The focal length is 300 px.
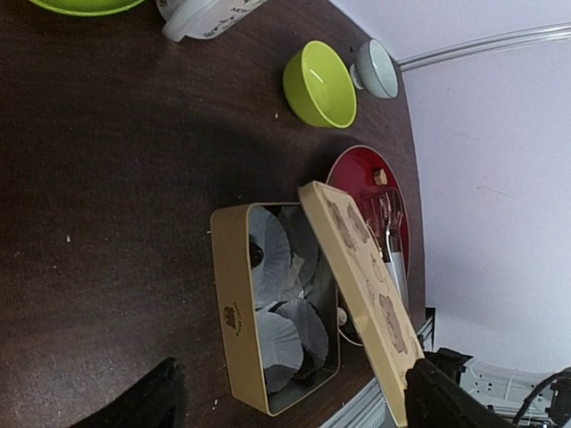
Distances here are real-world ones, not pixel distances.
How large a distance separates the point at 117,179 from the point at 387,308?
0.736 feet

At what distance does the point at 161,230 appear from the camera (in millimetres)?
221

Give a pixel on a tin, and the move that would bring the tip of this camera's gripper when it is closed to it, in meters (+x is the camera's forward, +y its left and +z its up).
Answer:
[234, 312], offset (0.148, 0.050, -0.022)

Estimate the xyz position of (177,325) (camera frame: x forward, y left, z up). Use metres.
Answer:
(0.224, 0.095, -0.084)

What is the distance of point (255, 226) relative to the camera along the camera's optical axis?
0.920 feet

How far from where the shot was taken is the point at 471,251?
27.25 inches

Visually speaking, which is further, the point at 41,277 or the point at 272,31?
the point at 272,31

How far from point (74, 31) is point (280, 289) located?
29.9 cm

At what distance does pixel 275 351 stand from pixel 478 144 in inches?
27.91

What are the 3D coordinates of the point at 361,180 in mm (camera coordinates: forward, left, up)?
(467, -109, 68)

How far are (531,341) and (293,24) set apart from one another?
88.4cm

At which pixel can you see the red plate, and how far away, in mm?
(352,178), 446 mm

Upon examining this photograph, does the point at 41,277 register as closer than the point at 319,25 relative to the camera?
Yes

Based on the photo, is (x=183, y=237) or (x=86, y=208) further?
(x=183, y=237)

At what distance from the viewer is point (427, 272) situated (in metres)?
0.774

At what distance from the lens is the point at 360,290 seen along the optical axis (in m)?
0.180

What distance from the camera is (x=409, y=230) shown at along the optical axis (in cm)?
64.4

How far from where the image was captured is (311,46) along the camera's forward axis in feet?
1.026

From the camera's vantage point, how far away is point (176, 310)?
0.225m
